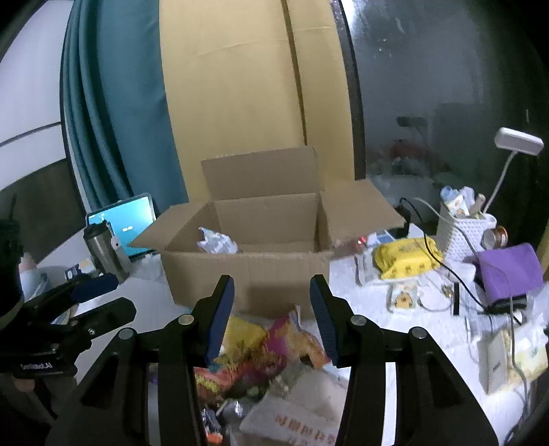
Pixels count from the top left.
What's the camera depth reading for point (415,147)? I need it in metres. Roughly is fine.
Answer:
0.50
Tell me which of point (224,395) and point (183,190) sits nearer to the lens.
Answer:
point (224,395)
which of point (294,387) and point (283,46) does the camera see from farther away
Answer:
point (283,46)
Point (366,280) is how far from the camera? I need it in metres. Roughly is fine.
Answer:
0.35
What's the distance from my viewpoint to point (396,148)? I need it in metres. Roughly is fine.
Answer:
0.53
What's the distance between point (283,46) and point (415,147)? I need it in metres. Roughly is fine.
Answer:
0.47
